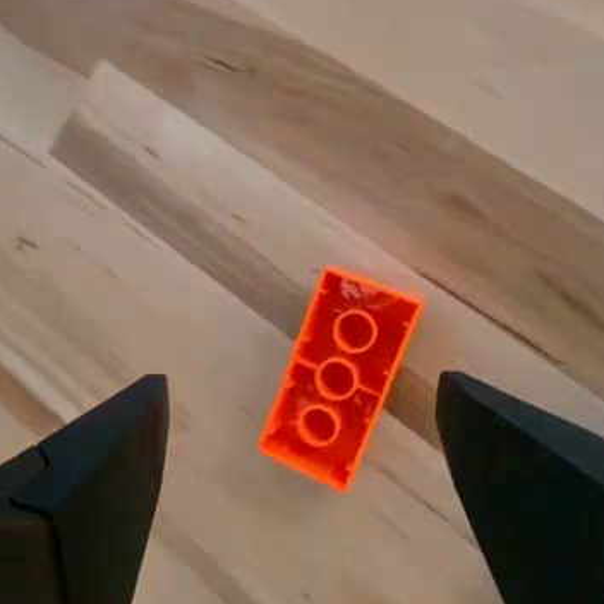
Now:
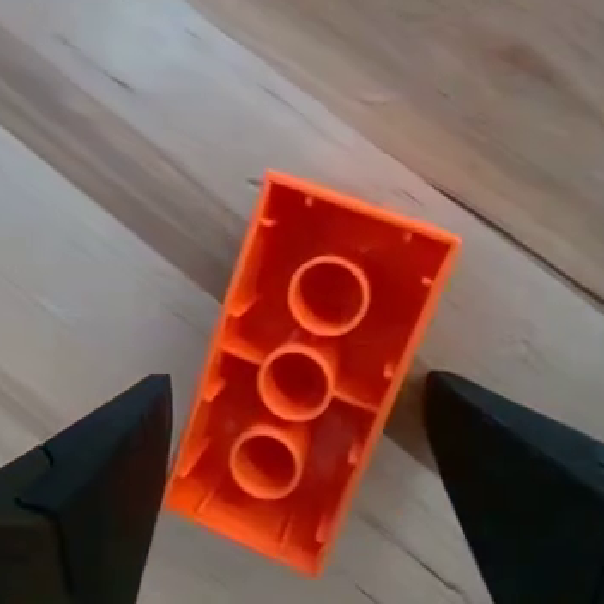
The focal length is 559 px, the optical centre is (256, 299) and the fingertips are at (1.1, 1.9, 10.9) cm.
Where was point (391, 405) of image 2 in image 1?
[387, 392]
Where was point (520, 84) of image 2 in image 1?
[461, 217]
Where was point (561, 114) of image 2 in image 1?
[484, 232]
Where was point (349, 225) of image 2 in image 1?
[365, 294]
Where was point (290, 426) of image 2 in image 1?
[333, 403]
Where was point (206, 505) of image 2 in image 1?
[284, 450]
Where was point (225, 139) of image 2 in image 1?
[297, 247]
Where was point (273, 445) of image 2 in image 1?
[323, 414]
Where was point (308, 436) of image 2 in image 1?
[342, 409]
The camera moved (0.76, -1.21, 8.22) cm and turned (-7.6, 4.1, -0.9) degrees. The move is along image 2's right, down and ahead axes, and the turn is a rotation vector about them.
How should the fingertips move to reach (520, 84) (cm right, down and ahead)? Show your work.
In image 1: (461, 217)
Lens distortion: small
With the camera's turn undone = (461, 217) rotated by (7.6, -4.1, 0.9) degrees = (424, 145)
Parallax in x = 424 - 520 = -96 px
Pixels from centre = 424 - 256 = 168 px
Depth = (focal length × move right - pixels from centre × move ahead) / parallax = (559 × 0.76 - 168 × 8.22) / (-96) = (424.84 - 1380.96) / (-96) = -956.12 / (-96) = 10.0 cm
Right of the camera = (x - centre x) × depth / focal length = (520 - 256) × 10.0 / 559 = 4.7 cm
Down from the camera = (y - centre y) × depth / focal length = (84 - 299) × 10.0 / 559 = -3.8 cm
Offset = (right, down, depth) - fingertips = (4.7, -3.8, 10.0) - (1.1, 1.9, 10.9) = (3.6, -5.7, -0.9) cm
Between the fingers? no
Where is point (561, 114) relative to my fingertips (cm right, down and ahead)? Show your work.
In image 1: (484, 232)
Lens distortion: small
With the camera's turn undone = (484, 232) rotated by (7.6, -4.1, 0.9) degrees = (445, 161)
Parallax in x = 445 - 561 = -116 px
Pixels from centre = 445 - 256 = 189 px
Depth = (focal length × move right - pixels from centre × move ahead) / parallax = (559 × 0.76 - 189 × 8.22) / (-116) = (424.84 - 1553.58) / (-116) = -1128.74 / (-116) = 9.7 cm
Right of the camera = (x - centre x) × depth / focal length = (561 - 256) × 9.7 / 559 = 5.3 cm
Down from the camera = (y - centre y) × depth / focal length = (114 - 299) × 9.7 / 559 = -3.2 cm
Offset = (right, down, depth) - fingertips = (5.3, -3.2, 9.7) - (1.1, 1.9, 10.9) = (4.2, -5.1, -1.2) cm
Between the fingers? no
